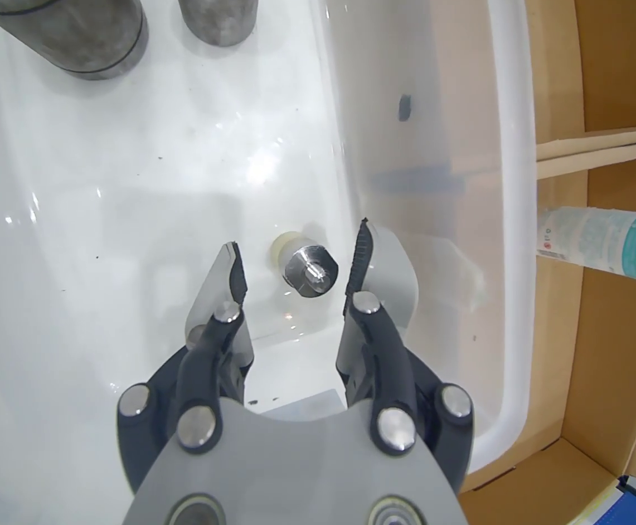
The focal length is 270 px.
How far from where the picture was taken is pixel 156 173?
0.432 ft

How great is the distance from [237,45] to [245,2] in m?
0.031

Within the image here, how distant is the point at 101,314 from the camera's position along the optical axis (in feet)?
0.460

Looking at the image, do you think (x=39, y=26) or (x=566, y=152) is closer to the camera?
(x=39, y=26)

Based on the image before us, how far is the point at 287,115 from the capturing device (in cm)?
14.3

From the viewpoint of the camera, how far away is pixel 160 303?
5.85 inches

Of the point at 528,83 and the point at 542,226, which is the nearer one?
the point at 528,83

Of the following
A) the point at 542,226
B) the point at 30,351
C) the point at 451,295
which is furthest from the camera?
the point at 542,226

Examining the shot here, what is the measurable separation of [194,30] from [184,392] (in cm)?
15.6

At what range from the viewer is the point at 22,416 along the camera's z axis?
0.454ft

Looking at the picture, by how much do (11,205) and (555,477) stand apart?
0.489 m

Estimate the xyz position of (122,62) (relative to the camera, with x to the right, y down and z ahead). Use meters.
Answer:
(-0.092, -0.094, 0.109)

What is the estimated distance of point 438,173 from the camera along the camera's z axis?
3.89 inches

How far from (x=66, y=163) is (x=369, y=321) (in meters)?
0.159

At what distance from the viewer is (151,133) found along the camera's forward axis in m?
0.127

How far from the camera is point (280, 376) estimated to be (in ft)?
0.602

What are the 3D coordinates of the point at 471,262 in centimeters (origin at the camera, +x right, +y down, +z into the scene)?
(5.5, 0.0, 9.7)

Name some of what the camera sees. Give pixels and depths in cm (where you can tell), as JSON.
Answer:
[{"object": "small metal hex fitting", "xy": [307, 271], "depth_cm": 11.6}, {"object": "plain steel cylinder", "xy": [215, 0], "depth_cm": 9.0}, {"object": "tub", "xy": [510, 194], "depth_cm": 7.7}, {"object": "dark ringed cylinder", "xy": [68, 17], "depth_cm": 7.1}, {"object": "bottle", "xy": [607, 244]}]
